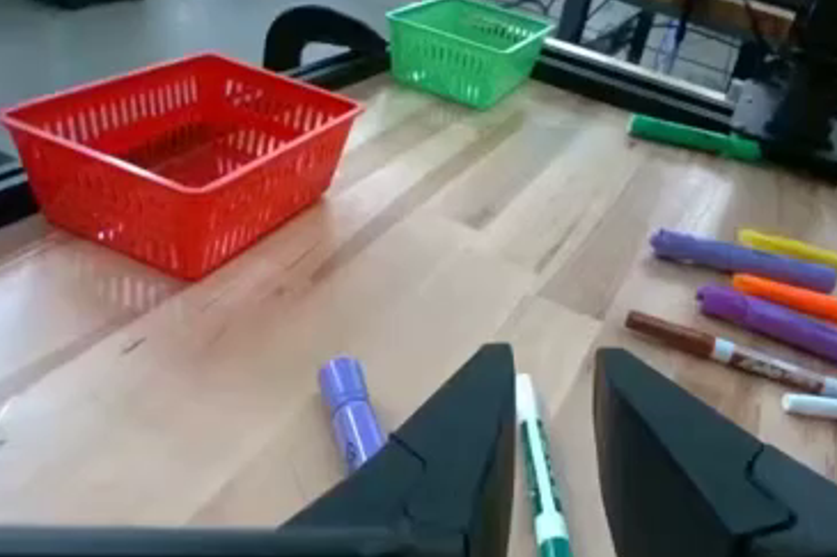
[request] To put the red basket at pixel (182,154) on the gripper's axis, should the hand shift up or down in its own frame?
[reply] Shift down.
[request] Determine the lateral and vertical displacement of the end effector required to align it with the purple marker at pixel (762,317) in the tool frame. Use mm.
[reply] You'd move 136 millimeters right and 119 millimeters down.
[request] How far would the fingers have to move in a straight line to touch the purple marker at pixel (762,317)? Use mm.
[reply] It measures 338 millimeters.
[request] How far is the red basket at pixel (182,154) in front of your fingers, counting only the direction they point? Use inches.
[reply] About 13.6 inches.
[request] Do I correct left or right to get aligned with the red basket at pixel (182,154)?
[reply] The answer is left.
